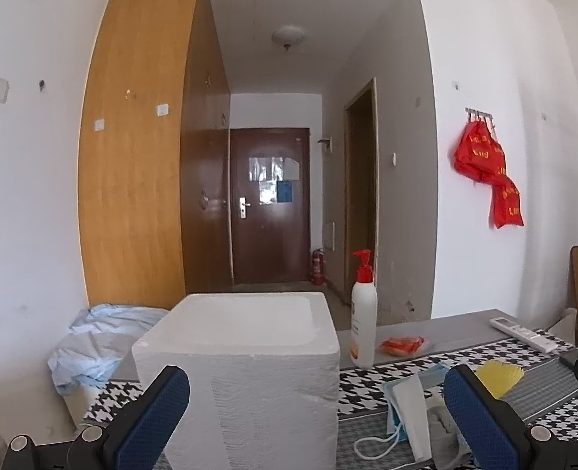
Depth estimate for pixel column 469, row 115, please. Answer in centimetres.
140.8 cm.
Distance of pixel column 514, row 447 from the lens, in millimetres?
47 mm.
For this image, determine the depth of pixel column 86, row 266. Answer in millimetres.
1376 mm.
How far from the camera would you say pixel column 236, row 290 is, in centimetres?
368.4 cm.
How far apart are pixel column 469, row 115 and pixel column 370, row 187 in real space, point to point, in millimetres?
1330 mm.
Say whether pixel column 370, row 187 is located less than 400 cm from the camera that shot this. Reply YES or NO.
YES.
